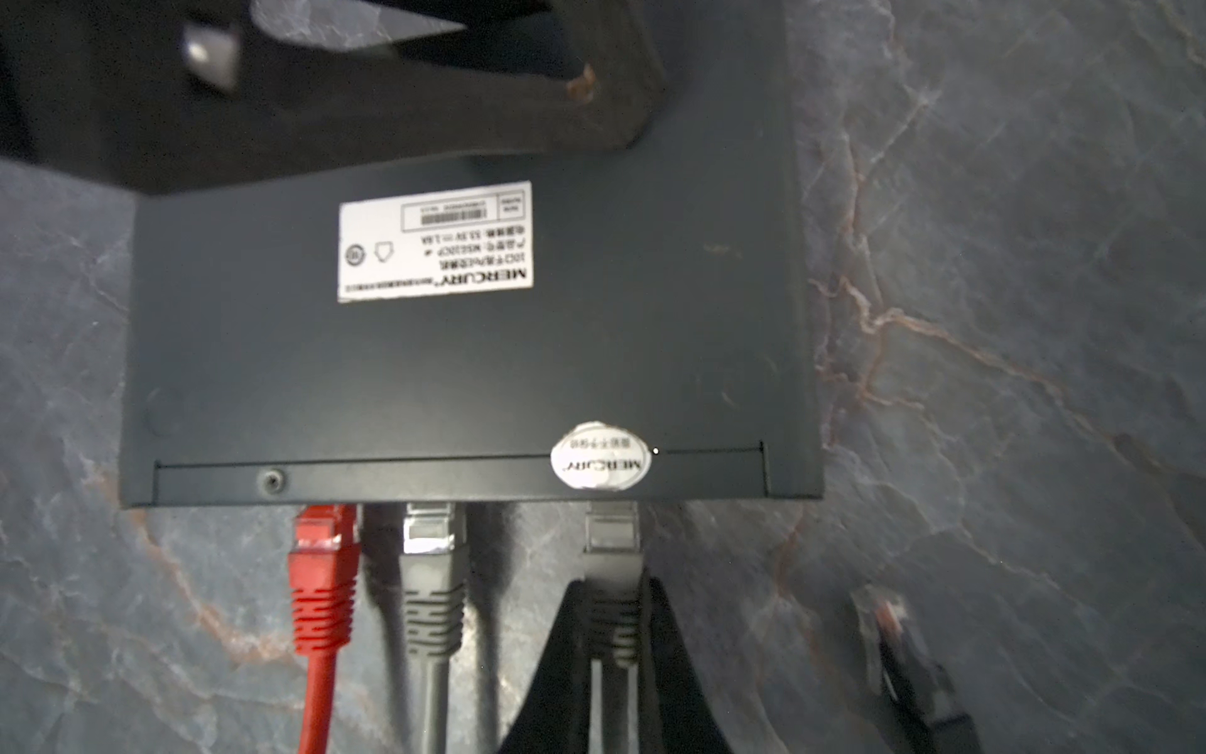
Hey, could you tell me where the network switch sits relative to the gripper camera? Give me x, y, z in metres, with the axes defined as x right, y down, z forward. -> (-0.033, 0.000, 0.092)
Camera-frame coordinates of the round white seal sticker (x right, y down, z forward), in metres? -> (-0.002, 0.017, 0.086)
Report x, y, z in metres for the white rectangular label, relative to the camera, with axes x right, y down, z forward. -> (-0.039, -0.026, 0.095)
